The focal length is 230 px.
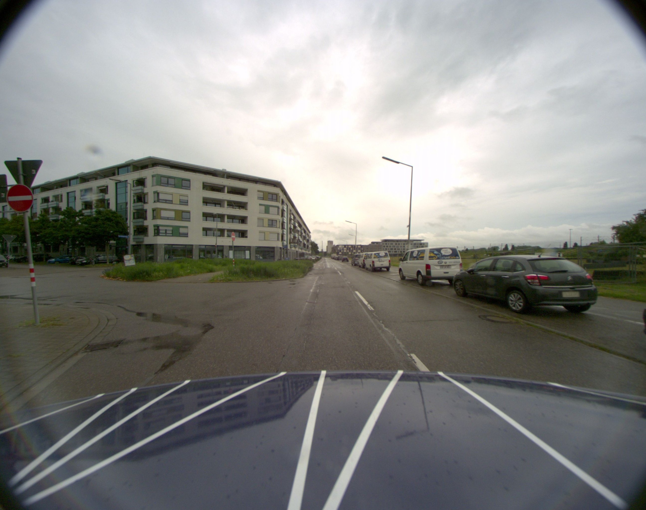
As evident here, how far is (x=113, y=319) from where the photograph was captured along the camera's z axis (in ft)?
20.3

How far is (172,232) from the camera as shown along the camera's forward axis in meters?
38.7

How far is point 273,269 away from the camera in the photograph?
15759 mm

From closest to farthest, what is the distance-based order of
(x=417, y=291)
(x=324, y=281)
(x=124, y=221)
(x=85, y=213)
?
(x=417, y=291), (x=324, y=281), (x=124, y=221), (x=85, y=213)

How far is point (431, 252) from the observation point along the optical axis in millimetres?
11216

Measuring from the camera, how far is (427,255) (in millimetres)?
11189

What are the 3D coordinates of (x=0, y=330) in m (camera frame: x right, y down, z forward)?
(-7.35, 1.64, 5.14)

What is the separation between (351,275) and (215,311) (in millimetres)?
13933

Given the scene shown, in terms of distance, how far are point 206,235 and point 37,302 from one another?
3850 cm

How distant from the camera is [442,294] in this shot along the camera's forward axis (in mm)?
9665

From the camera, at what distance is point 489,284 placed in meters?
6.89

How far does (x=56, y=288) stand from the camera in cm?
1144

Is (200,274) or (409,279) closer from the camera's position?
(409,279)

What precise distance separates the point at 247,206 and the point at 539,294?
47520 millimetres

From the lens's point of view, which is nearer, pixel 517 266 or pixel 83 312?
pixel 517 266

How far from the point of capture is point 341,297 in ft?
28.9

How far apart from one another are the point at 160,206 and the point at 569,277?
4702 centimetres

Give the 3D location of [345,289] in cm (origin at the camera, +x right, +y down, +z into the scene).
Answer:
(105, 157, 1115)

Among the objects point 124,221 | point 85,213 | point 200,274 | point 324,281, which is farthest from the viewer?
point 85,213

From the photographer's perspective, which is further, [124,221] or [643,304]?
[124,221]

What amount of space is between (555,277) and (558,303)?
624 mm

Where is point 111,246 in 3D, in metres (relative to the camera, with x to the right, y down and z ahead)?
(-38.43, -2.04, 41.05)

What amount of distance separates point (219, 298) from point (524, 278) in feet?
32.5
